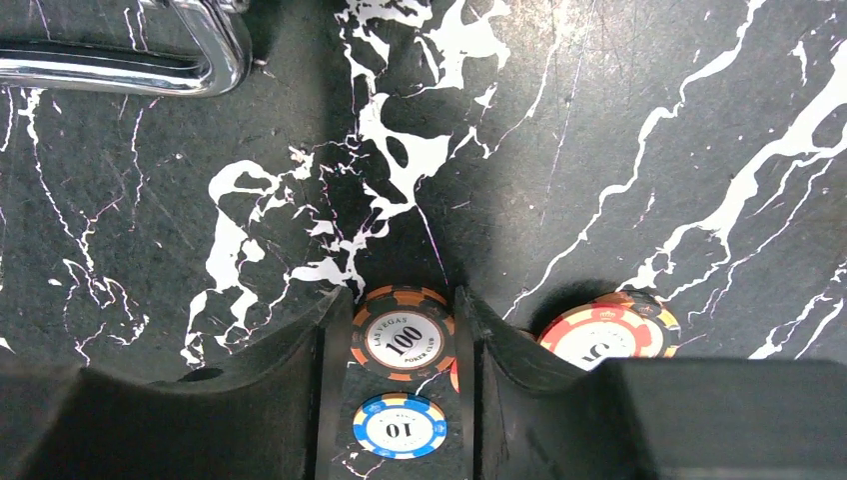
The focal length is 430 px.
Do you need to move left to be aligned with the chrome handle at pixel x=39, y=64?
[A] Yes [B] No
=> A
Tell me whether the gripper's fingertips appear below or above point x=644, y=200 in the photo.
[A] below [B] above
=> A
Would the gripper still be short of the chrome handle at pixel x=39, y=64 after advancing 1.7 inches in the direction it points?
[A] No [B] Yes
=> A
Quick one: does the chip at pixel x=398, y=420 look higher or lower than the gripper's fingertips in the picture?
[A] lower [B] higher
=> A
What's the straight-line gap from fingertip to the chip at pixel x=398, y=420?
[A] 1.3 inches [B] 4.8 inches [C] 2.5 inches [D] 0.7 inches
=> C
